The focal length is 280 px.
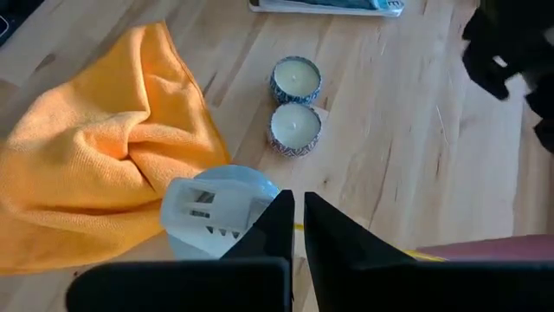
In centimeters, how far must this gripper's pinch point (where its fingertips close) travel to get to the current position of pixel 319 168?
22.6

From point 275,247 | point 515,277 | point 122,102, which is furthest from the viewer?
point 122,102

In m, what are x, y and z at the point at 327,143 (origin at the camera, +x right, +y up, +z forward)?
(0.062, 0.016, 0.343)

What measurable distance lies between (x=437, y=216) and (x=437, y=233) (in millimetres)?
20

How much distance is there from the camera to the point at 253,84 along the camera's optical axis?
1.173 feet

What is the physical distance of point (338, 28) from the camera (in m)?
0.399

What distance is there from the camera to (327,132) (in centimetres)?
34.7

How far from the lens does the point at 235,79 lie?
0.357 metres

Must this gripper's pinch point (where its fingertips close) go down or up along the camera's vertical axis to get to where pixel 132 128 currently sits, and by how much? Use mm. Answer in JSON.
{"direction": "up", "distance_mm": 45}

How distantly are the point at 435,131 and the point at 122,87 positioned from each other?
389 millimetres

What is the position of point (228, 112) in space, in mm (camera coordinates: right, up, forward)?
(-61, 54, 343)

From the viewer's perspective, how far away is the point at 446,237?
1.056 feet

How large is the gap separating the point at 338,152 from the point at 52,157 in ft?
0.950

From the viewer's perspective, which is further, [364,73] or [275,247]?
[364,73]

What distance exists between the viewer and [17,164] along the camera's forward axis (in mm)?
234

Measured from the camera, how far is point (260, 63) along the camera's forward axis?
1.208 feet

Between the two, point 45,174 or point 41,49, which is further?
point 41,49

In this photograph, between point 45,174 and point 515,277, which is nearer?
point 515,277

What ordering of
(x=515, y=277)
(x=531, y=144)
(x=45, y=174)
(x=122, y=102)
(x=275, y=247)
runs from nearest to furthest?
(x=515, y=277)
(x=275, y=247)
(x=45, y=174)
(x=122, y=102)
(x=531, y=144)

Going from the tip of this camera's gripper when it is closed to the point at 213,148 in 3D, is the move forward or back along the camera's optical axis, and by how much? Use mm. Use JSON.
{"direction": "forward", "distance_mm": 190}

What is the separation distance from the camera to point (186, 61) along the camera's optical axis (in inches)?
14.11

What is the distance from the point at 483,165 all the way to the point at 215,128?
34.2 centimetres

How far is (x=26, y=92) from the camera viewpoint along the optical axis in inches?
12.78

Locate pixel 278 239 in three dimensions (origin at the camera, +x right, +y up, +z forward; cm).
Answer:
(0.0, -2.0, 6.6)

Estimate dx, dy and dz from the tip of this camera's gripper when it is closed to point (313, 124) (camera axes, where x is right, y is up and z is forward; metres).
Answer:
(0.030, 0.054, 0.202)

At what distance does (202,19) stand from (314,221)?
0.382m

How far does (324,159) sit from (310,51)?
15.5 centimetres
